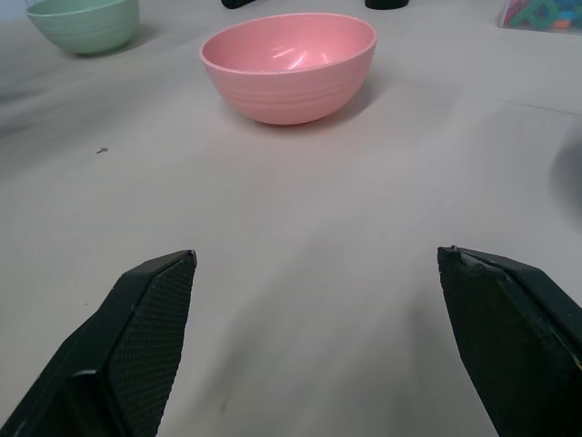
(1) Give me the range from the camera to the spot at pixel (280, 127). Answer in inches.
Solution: 10.8 inches
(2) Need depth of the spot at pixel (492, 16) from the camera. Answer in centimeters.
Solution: 40.9 centimeters
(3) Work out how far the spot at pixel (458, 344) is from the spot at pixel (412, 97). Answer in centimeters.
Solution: 24.3 centimeters
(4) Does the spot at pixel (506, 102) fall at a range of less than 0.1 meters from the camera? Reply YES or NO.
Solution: NO
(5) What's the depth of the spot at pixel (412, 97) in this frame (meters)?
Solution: 0.287 meters
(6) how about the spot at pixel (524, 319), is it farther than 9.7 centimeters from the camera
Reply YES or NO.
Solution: NO
